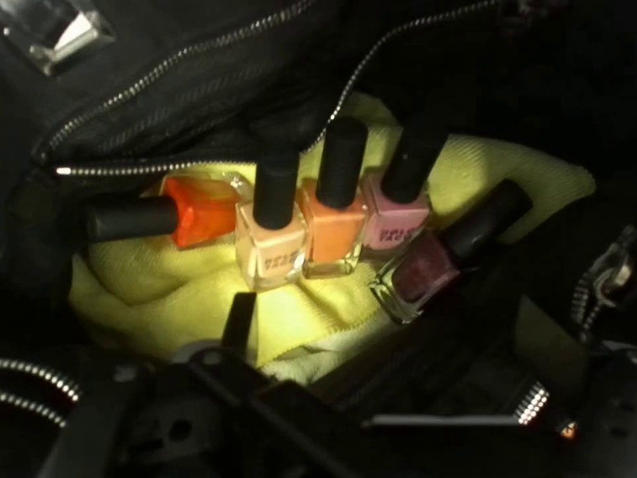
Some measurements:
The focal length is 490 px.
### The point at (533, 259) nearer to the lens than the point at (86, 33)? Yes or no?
No

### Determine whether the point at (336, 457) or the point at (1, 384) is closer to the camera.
point at (336, 457)

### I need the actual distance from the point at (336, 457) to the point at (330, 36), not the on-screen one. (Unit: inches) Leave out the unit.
5.8

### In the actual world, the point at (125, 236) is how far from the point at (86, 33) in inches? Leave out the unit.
3.3

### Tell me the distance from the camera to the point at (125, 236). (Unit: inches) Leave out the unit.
7.9

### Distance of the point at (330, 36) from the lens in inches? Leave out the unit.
7.0

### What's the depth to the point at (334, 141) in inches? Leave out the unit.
7.6

